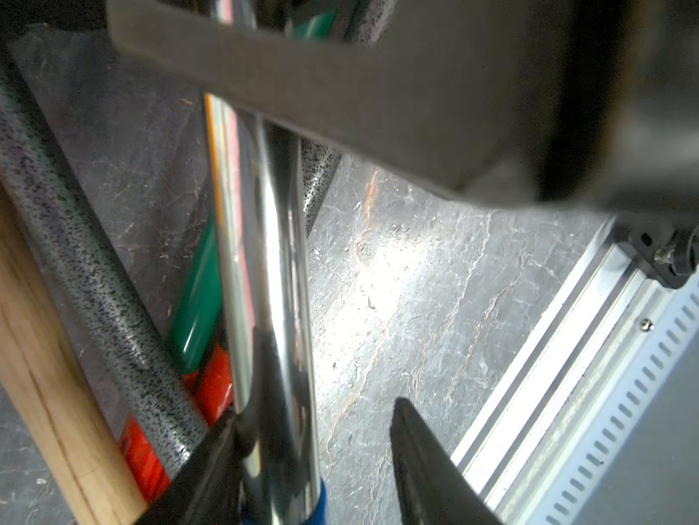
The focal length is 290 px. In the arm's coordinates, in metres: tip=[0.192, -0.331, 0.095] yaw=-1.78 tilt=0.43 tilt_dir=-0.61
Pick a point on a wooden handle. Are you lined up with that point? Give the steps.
Wooden handle: at (25, 336)
Going straight down, the gripper lands at: (293, 335)
Offset right in the picture: about -0.112 m
Offset up in the picture: about 0.019 m
Picture right, in the arm's axes = (cos(yaw), sin(yaw)) = (cos(-1.78), sin(-1.78)) = (-0.208, -0.978)
Picture up, in the arm's axes = (-sin(yaw), cos(yaw)) = (0.978, -0.208)
Move = offset right * picture right + offset up * picture up = -0.112 * (-0.208, -0.978) + 0.019 * (0.978, -0.208) = (0.042, 0.106) m
Goal = tip + move = (0.192, -0.331) + (0.042, 0.106) = (0.234, -0.225) m
Distance to move = sqrt(0.042^2 + 0.106^2) = 0.114 m
Lined up (within 0.02 m)? 0.114 >= 0.02, so no
